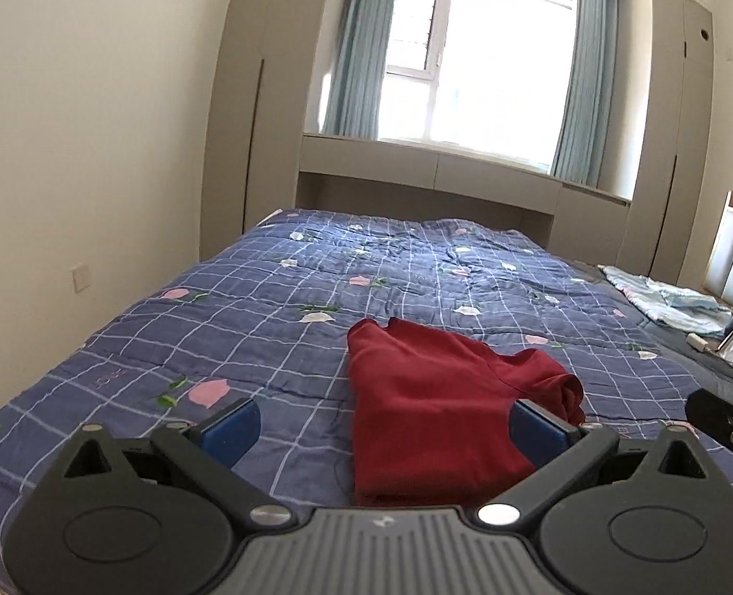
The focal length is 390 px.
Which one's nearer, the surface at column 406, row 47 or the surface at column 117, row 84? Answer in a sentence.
Of the surface at column 406, row 47 and the surface at column 117, row 84, the one in front from the camera's view is the surface at column 117, row 84.

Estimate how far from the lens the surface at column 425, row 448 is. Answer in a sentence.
The range from the camera to the surface at column 425, row 448 is 0.30m.

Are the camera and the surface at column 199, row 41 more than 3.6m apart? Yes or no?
no

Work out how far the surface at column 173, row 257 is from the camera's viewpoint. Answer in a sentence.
From the lens, the surface at column 173, row 257 is about 1.81m away.

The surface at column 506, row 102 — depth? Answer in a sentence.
Looking through the camera, the surface at column 506, row 102 is about 2.21m away.

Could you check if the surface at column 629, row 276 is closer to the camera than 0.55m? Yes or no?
no

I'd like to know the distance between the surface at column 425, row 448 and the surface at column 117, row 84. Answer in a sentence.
Taking depth into account, the surface at column 425, row 448 and the surface at column 117, row 84 are 1.55m apart.

